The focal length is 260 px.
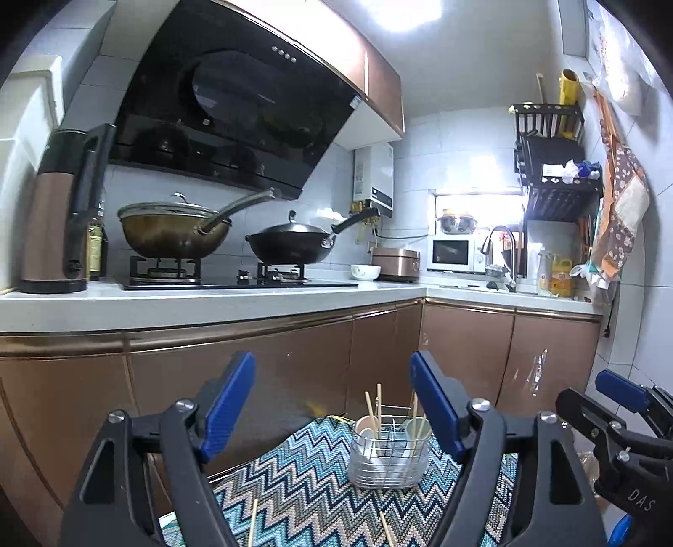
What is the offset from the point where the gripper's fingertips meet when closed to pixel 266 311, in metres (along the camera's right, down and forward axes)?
(-0.123, 0.017, 0.334)

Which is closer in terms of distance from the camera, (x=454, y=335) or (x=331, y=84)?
(x=331, y=84)

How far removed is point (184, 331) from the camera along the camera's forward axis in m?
0.344

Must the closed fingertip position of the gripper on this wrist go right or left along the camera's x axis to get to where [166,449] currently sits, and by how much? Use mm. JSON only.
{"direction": "left", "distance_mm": 48}

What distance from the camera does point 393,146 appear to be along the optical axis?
1829 mm

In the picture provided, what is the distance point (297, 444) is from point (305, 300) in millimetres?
327

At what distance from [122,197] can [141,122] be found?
26.3cm

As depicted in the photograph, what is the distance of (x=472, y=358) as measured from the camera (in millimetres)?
1008

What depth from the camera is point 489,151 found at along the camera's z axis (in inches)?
54.27

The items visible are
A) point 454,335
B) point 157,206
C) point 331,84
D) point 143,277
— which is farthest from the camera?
point 454,335

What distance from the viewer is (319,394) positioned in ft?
2.016

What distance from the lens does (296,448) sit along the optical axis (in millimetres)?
473

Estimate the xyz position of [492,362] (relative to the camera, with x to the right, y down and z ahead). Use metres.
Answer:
(0.708, 0.353, 0.948)

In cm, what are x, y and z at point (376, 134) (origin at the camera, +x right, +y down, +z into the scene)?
(24.8, -84.6, 128.3)

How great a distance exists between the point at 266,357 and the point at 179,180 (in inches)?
29.50

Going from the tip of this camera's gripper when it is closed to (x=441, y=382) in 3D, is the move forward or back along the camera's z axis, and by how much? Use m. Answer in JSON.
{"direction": "back", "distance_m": 0.040}

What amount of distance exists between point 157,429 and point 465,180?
1.915m

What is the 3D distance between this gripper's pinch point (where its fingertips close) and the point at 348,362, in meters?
0.604

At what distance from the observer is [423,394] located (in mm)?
100

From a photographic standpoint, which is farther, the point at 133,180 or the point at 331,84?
the point at 331,84

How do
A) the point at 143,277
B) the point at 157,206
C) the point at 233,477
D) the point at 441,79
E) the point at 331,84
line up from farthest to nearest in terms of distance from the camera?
the point at 441,79 → the point at 331,84 → the point at 143,277 → the point at 157,206 → the point at 233,477

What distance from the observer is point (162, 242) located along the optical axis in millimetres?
487

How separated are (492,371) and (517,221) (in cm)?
102.0

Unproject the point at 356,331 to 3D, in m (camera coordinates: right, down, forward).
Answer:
(0.069, 0.138, 0.725)

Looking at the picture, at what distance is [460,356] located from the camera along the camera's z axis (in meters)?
1.046

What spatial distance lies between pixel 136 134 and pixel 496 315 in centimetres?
152.2

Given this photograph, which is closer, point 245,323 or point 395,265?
point 245,323
